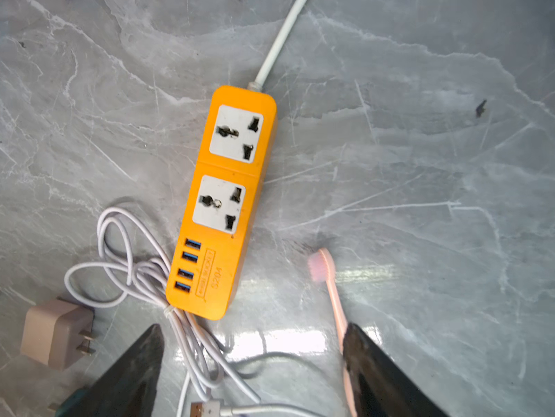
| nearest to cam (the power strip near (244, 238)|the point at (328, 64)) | the power strip near (244, 238) |
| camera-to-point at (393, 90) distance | 19.3 cm |
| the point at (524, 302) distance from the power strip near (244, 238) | 21.0 cm |
